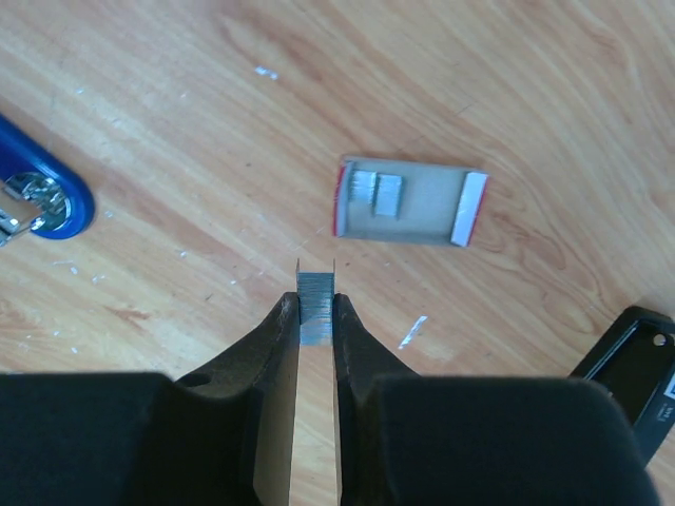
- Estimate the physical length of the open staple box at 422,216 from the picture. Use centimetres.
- roughly 7.0 cm
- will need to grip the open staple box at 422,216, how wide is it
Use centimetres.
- roughly 4.1 cm
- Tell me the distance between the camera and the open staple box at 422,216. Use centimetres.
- roughly 20.1 cm
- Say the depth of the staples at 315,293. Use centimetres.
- roughly 14.6 cm
